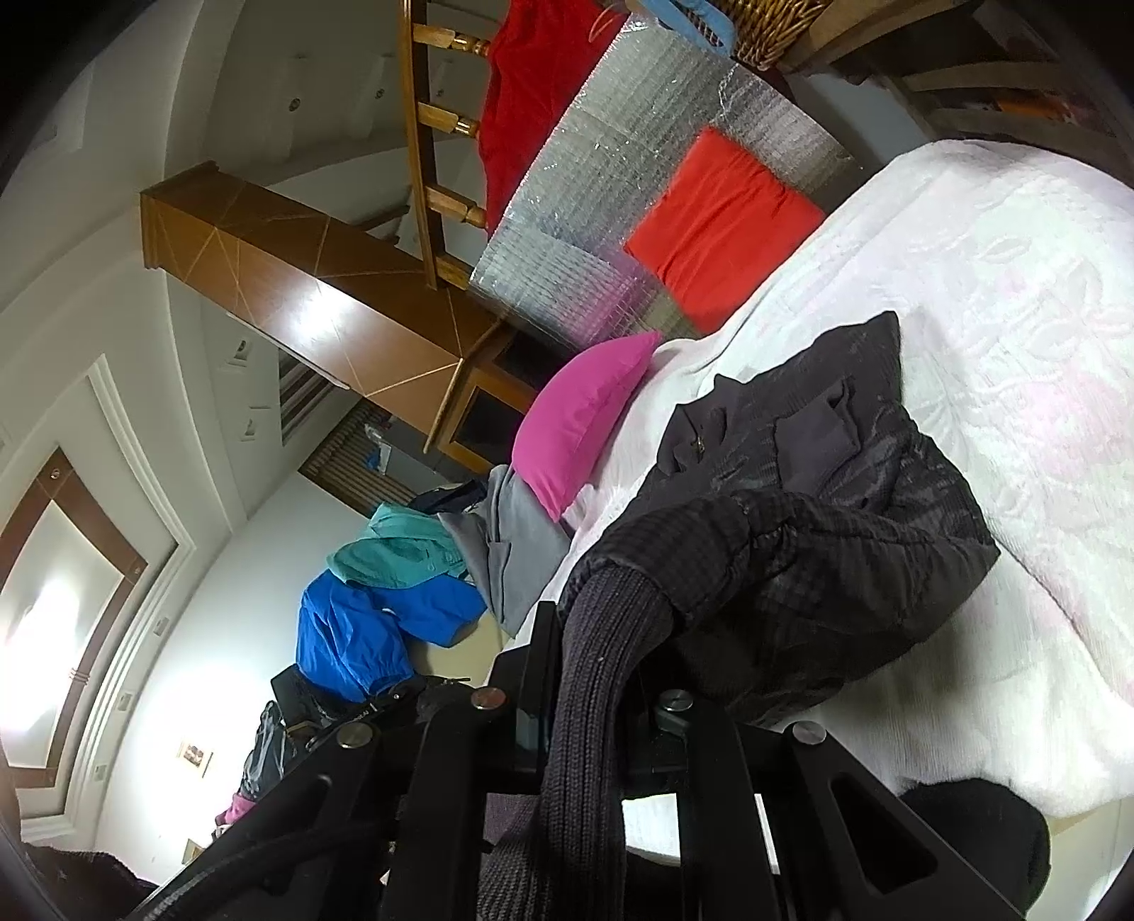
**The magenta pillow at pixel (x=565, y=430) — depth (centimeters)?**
78.8 centimeters

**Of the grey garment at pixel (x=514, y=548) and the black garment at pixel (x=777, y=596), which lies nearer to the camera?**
the black garment

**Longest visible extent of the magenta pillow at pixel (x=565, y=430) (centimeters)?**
33.2 centimeters

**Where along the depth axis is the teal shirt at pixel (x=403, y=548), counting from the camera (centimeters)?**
102.0 centimeters

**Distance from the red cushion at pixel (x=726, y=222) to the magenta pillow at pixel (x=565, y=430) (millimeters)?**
559 millimeters

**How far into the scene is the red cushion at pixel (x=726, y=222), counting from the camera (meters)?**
0.724 meters

